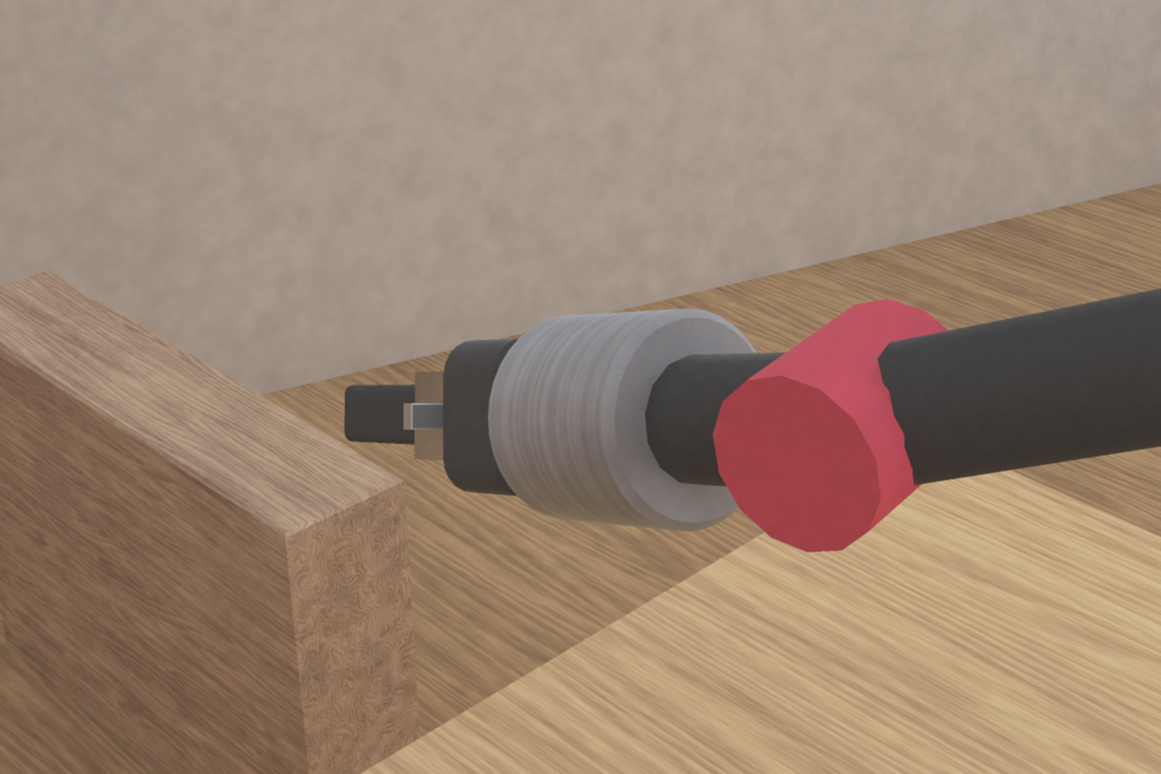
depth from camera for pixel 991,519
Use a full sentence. The camera sees pixel 991,519 at a depth of 1.28 m.
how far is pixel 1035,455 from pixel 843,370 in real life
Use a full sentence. The actual distance between pixel 843,370 and pixel 1035,455 is close to 0.06 m.
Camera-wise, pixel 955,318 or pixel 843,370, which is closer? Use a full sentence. Between pixel 955,318 and pixel 843,370, the one that comes first in depth is pixel 843,370.
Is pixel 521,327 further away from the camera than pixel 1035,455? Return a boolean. true
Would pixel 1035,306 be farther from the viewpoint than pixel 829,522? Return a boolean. true
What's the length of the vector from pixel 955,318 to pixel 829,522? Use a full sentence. Pixel 955,318 and pixel 829,522 sit about 2.86 m from each other.
